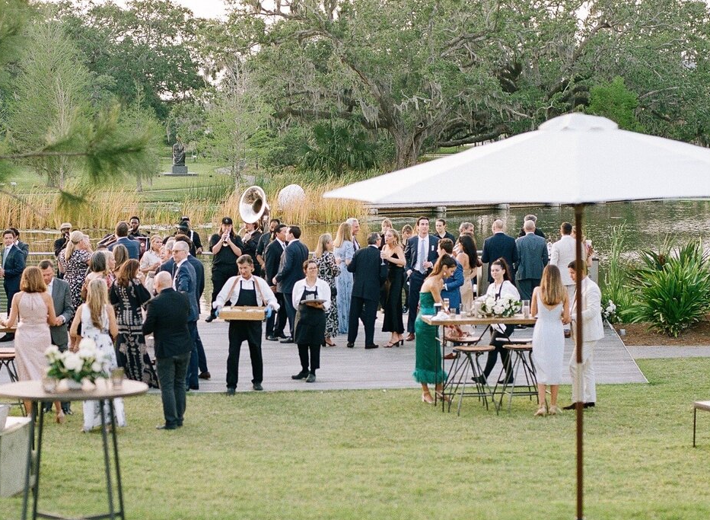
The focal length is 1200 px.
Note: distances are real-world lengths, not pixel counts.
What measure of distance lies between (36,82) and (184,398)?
171 ft

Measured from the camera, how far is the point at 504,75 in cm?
5554

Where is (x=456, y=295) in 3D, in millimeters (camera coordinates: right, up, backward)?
(1444, -511, -17128)

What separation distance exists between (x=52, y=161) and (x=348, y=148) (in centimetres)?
4583

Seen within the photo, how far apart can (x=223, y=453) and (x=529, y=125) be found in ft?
145

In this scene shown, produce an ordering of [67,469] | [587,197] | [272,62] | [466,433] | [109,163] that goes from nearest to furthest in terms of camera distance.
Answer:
[587,197] < [109,163] < [67,469] < [466,433] < [272,62]

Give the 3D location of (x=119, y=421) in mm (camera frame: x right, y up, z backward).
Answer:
(-2605, -1788, -13101)

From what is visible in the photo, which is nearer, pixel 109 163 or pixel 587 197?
pixel 587 197

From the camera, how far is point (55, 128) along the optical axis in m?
8.67

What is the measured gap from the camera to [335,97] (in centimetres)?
5326

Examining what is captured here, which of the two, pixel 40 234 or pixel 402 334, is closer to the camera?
pixel 402 334

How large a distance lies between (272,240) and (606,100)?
1360 inches

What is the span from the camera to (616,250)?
77.6 ft

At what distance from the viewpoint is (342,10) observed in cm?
5157

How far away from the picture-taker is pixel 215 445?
12.1 meters

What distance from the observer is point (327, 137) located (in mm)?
54355

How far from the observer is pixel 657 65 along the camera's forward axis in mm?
55500

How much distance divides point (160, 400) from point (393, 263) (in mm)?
6114

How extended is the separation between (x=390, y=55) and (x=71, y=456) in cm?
4106

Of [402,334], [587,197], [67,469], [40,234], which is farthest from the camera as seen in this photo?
[40,234]

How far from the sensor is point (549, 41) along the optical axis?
179ft

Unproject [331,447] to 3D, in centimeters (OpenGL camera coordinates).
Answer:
(-24, -188, -1196)

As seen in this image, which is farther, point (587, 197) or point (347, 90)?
point (347, 90)
